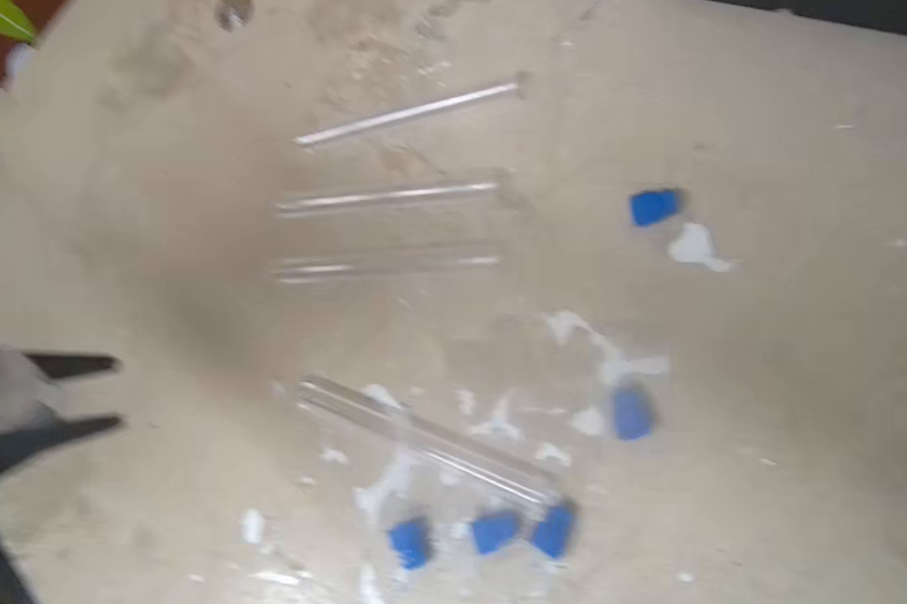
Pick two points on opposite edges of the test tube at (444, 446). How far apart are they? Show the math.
Actual span ~ 15.8 cm
Opposite edges: (299, 384), (560, 497)
Span in pixels = sqrt((560 - 299)**2 + (497 - 384)**2) = 284 px
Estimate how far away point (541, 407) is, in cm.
31.0
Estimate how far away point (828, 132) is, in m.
0.303
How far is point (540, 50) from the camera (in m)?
0.373
